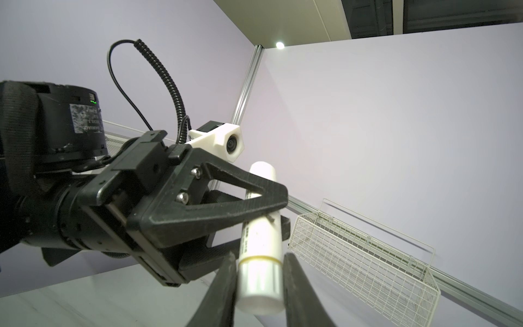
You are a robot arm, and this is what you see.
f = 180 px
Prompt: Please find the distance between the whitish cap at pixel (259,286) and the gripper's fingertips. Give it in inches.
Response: 0.5 inches

